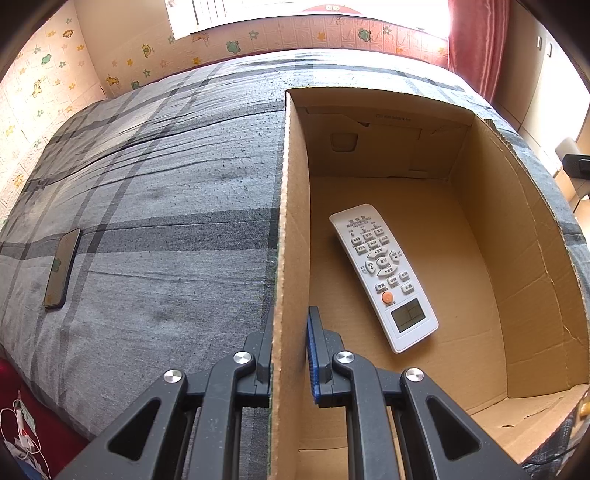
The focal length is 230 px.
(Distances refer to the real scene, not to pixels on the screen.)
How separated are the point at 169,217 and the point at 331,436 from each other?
29.3 cm

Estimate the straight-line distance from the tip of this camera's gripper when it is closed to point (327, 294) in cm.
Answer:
6.6

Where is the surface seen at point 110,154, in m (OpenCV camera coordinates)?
(-0.455, -0.255, 0.395)

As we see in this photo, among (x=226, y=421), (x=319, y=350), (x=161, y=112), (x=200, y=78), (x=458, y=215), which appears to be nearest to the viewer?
(x=226, y=421)

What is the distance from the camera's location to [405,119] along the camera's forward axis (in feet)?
0.610

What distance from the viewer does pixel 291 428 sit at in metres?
0.072

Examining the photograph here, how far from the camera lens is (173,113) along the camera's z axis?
0.444 m

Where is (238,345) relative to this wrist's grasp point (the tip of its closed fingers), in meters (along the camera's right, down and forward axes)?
(-0.043, 0.039, 0.043)

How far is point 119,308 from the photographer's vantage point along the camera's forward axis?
0.643 feet

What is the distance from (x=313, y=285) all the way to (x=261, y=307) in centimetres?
4.9

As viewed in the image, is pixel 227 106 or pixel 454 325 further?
pixel 227 106

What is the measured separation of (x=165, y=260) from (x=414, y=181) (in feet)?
1.034

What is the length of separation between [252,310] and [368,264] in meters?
0.103

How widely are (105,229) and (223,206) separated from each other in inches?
8.19

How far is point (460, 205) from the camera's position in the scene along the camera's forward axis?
0.225 meters

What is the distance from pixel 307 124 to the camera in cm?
20.3

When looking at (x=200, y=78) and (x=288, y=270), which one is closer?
(x=288, y=270)

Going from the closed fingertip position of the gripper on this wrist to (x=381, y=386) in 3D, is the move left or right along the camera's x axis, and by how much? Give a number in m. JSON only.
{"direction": "right", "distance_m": 0.030}

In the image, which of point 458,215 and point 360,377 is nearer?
point 360,377

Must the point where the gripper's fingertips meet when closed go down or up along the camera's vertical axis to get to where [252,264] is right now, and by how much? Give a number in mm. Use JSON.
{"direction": "up", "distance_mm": 26}

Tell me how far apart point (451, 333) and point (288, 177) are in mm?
188

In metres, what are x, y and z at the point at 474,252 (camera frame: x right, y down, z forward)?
(0.206, -0.004, 0.194)

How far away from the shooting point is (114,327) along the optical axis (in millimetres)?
183

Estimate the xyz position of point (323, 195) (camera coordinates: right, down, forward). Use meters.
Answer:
(0.036, -0.066, 0.244)

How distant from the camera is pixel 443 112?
0.167 metres

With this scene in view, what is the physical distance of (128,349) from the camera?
6.71 inches

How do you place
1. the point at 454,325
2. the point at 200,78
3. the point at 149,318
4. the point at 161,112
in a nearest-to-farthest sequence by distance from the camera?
the point at 454,325, the point at 149,318, the point at 161,112, the point at 200,78
